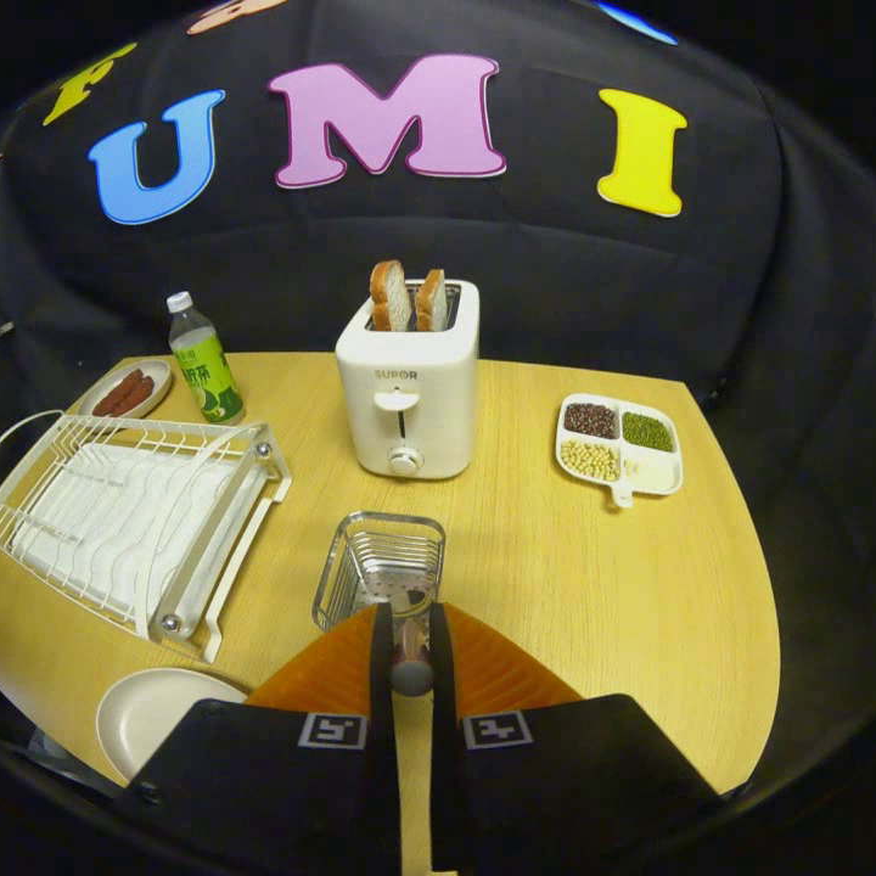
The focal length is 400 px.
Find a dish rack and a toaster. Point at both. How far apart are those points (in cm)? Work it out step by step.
Dish rack: at (127, 509), depth ≈ 37.4 cm
Toaster: at (408, 369), depth ≈ 29.8 cm
Gap in the image plane ≈ 36.2 cm
Depth gap = 37.4 - 29.8 = 7.6 cm
Straight-line distance = √(gap in the image plane² + depth gap²) = √(36.2² + 7.6²) = 37.0 cm
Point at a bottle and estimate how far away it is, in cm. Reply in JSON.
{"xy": [191, 336], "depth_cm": 38.1}
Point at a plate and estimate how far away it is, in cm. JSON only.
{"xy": [147, 701], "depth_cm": 20.5}
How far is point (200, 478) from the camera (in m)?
0.40
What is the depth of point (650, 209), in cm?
41.8
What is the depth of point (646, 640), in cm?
24.9
